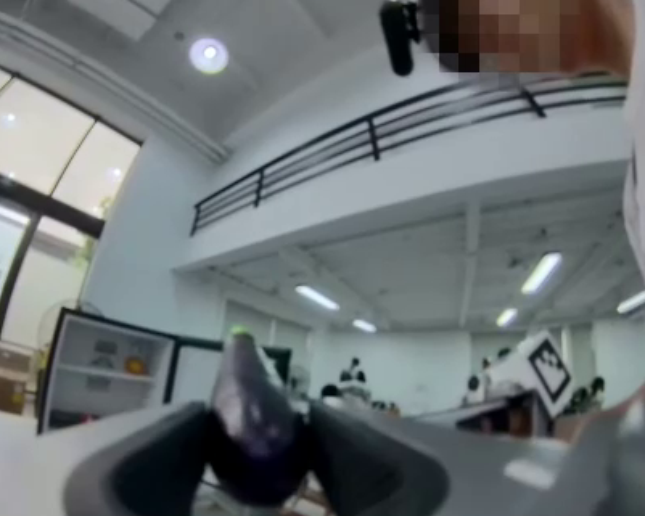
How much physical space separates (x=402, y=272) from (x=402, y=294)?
2.999ft

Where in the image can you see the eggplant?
(254, 401)

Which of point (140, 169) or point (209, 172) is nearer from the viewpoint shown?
point (140, 169)

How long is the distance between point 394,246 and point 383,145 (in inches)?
44.64

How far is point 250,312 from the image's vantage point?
15.148 feet

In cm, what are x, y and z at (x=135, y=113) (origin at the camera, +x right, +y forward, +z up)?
(-288.6, 296.0, 254.5)

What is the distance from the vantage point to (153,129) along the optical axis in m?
3.34

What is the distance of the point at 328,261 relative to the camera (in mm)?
3346

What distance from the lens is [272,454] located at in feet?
0.23

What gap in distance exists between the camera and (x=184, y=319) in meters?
3.24

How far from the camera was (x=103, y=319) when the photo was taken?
51.4 cm

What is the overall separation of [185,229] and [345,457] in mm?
4211

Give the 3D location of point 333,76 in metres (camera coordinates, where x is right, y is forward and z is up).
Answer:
(0.306, 3.400, 2.782)

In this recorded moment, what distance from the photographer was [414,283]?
12.519 ft

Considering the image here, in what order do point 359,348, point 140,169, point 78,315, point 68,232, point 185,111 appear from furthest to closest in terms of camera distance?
point 359,348
point 185,111
point 140,169
point 68,232
point 78,315

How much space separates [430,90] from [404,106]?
30.3 centimetres

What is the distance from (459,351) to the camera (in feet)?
17.60

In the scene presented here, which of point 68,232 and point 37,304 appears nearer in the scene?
point 37,304
